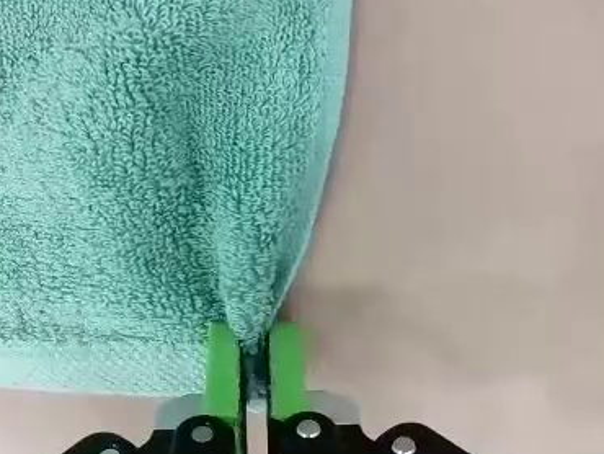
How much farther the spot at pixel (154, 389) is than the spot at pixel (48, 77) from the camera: 3.9 cm.
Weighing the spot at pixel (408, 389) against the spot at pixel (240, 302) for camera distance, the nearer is the spot at pixel (240, 302).
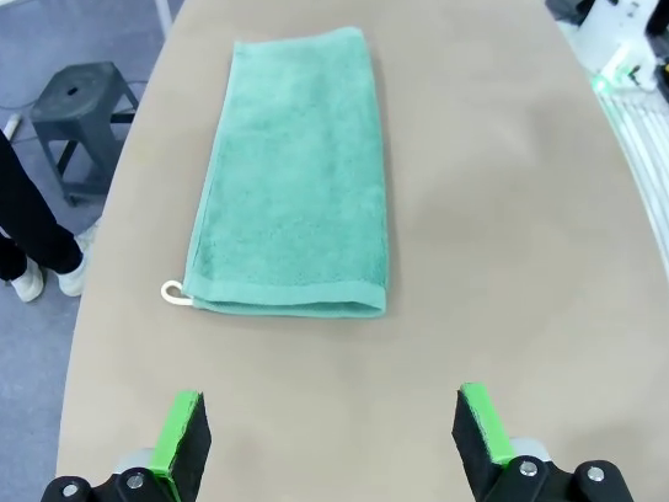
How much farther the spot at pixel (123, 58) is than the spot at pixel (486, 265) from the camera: 147.9 cm.
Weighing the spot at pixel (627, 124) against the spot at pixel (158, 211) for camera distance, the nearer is the spot at pixel (158, 211).
